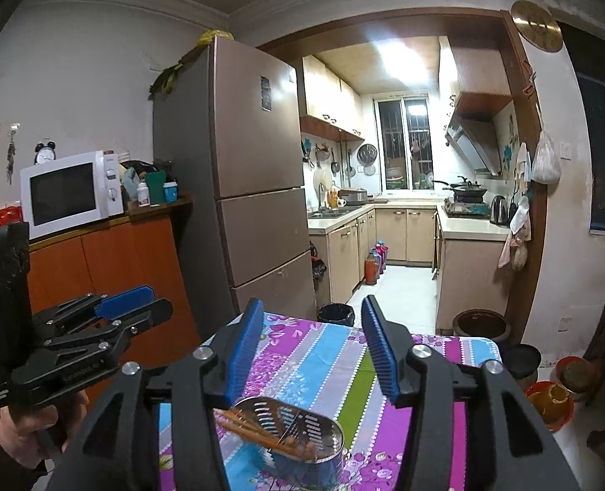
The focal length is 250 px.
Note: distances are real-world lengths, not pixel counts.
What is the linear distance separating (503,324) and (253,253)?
1.471 metres

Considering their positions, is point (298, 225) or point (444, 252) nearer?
point (298, 225)

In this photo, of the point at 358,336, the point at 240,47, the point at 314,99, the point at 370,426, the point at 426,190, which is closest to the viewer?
the point at 370,426

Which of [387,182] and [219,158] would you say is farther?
[387,182]

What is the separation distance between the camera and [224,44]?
2.454ft

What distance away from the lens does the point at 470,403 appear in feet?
0.192

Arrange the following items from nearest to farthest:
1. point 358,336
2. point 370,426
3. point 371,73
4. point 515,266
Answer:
point 370,426 → point 358,336 → point 515,266 → point 371,73

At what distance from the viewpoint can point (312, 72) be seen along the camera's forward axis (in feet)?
6.017

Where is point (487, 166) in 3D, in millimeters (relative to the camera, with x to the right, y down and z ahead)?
(1459, -632, 1546)

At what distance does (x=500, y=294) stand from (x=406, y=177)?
2.330 m

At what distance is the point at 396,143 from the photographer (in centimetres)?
314.3

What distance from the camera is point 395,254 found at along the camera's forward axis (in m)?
3.020

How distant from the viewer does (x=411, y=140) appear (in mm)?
3044

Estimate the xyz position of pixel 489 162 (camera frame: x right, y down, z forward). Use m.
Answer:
(1.492, -0.666, 1.535)

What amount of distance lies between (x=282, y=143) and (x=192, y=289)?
831mm

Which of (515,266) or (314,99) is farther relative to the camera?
(314,99)

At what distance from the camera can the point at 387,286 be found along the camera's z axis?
256.0 centimetres

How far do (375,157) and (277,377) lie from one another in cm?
324.6

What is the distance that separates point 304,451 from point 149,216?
3.129 ft

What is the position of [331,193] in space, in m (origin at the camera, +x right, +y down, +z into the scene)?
(0.347, -0.622, 2.965)

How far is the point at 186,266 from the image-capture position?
44.42 inches

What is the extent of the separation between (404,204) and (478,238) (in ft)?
5.310

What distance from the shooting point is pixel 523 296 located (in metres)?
1.026
